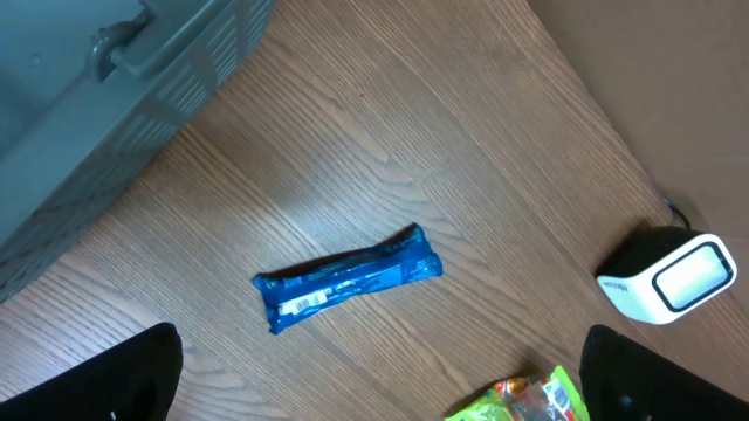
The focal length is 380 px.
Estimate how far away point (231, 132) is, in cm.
37.5
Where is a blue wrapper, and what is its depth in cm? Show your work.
Location: (383, 267)
Edge pixels: (266, 305), (430, 245)
Size in pixels = sqrt((430 - 266)**2 + (305 - 245)**2) = 175 px
Real size ~ 18.2 cm
Distance from the camera = focal length * real size / size in pixels = 380 * 18.2 / 175 = 39.5 cm
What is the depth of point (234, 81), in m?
0.371
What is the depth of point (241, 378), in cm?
40.1
